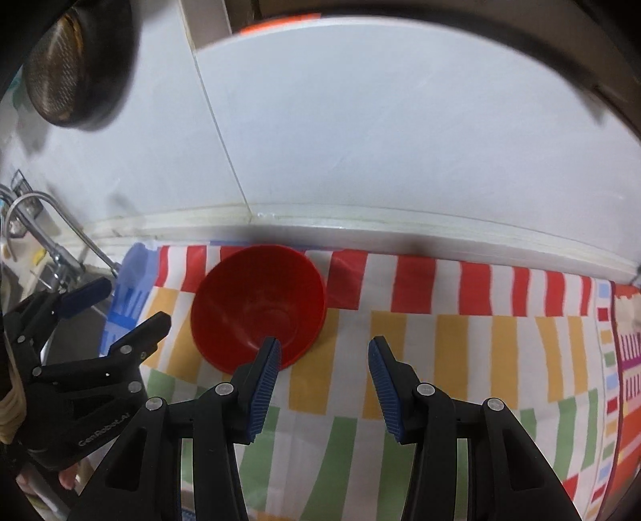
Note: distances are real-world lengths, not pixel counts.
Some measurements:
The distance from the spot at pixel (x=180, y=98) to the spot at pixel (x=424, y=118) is 20.0 centimeters.
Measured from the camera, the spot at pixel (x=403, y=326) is 22.0 centimeters away.
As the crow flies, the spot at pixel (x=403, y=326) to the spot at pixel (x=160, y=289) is 29.2 centimeters.
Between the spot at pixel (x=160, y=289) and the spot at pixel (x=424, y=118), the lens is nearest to the spot at pixel (x=424, y=118).
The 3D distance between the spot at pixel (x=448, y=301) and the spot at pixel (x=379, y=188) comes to 12.9 centimeters.
